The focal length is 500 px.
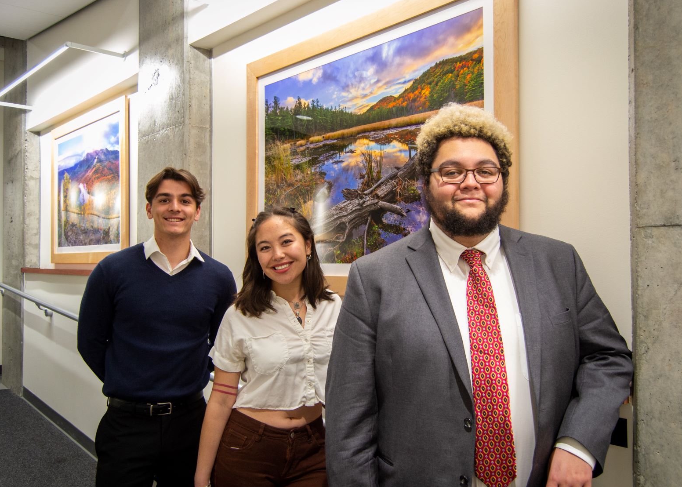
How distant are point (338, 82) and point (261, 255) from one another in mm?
1101

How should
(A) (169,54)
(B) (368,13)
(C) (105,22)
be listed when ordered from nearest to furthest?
(B) (368,13) < (A) (169,54) < (C) (105,22)

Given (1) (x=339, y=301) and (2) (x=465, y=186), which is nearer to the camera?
(2) (x=465, y=186)

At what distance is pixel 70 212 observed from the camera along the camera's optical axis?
5159 millimetres

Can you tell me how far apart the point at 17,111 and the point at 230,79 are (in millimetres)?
4392

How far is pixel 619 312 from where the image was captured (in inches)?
64.7

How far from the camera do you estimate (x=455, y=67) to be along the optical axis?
2058mm

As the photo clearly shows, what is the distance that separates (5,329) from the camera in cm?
668

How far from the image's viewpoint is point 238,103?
322 cm

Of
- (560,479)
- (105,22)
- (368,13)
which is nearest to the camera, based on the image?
(560,479)

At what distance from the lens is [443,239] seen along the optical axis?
152cm

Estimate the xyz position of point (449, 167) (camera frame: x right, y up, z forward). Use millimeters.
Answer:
(327, 227, 1496)

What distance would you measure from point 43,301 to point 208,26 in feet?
11.6

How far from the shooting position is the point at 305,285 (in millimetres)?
2033

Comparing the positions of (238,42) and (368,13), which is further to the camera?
(238,42)

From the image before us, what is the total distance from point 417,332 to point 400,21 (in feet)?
5.01

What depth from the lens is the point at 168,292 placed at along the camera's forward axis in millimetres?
2403

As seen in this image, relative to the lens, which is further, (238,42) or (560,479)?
(238,42)

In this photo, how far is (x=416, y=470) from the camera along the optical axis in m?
1.35

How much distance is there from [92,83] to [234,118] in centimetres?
222

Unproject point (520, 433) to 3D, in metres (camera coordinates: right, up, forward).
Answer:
(0.49, -0.52, 1.34)

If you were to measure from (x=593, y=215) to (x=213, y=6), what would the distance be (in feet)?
8.68

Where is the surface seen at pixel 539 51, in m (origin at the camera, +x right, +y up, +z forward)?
(0.74, 0.72, 1.86)
